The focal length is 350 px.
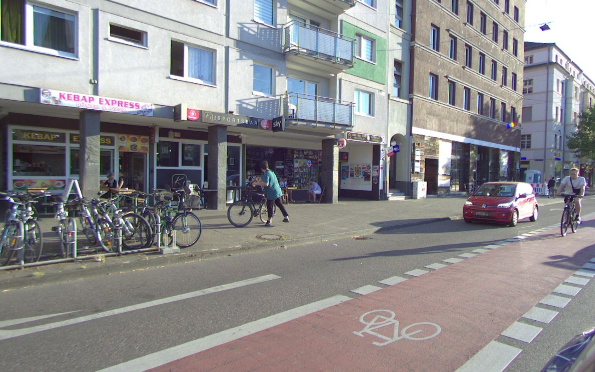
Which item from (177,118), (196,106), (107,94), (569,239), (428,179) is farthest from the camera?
(428,179)

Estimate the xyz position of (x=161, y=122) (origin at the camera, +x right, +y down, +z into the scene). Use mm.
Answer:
(-5174, -2310, 13141)

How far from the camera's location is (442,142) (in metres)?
24.4

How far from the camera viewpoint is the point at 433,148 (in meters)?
23.5

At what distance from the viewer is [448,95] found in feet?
82.7

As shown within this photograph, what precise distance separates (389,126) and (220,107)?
36.2 ft

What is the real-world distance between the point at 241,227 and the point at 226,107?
18.1 ft

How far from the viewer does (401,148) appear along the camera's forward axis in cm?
2220

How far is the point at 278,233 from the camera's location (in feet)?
28.7

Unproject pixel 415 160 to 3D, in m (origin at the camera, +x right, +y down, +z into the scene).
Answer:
(7.32, -1.50, 22.09)

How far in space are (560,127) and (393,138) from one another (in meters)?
36.1

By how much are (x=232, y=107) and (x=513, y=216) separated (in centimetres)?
1043

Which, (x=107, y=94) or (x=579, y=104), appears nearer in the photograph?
(x=107, y=94)

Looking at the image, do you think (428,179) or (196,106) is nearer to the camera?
(196,106)

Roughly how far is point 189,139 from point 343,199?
8641 millimetres

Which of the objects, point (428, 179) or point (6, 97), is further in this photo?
point (428, 179)

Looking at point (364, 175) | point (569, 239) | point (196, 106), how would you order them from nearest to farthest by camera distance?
point (569, 239)
point (196, 106)
point (364, 175)

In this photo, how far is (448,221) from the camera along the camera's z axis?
13.0m

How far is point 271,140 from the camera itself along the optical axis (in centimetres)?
1778

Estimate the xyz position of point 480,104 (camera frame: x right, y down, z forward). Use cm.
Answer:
(1500, -645, 2933)

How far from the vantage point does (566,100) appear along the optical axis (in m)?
46.8

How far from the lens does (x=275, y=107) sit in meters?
14.6

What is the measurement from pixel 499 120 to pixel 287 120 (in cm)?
2467
